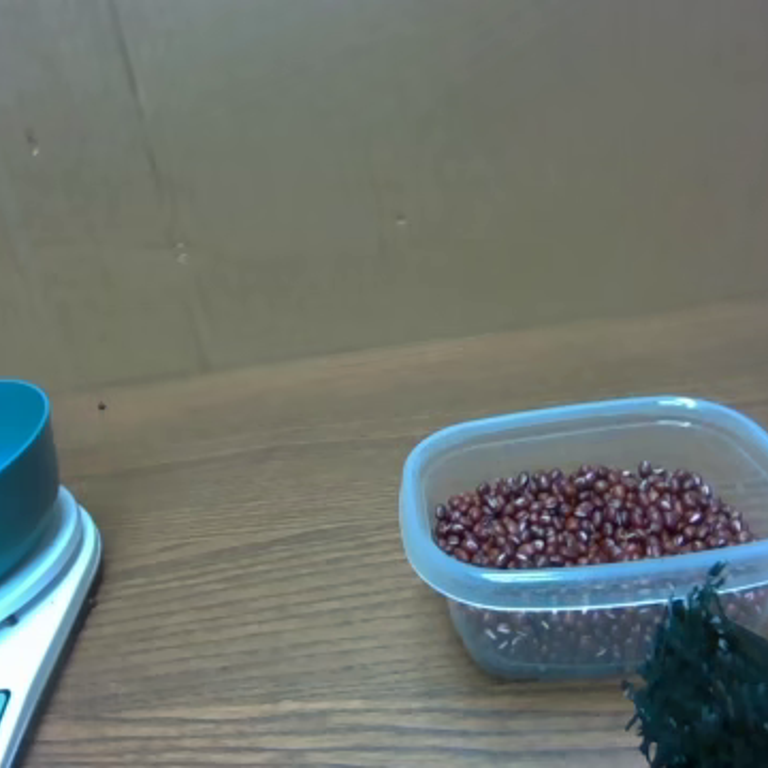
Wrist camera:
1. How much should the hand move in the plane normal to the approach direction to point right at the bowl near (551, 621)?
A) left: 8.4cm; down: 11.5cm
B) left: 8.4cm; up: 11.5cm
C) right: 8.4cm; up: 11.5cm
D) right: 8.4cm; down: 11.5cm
D
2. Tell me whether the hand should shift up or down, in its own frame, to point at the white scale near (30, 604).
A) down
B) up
A
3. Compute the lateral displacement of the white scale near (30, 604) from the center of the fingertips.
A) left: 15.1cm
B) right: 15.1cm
A
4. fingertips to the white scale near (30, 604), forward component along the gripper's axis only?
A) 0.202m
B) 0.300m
A
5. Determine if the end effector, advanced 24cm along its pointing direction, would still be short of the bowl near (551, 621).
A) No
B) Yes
A
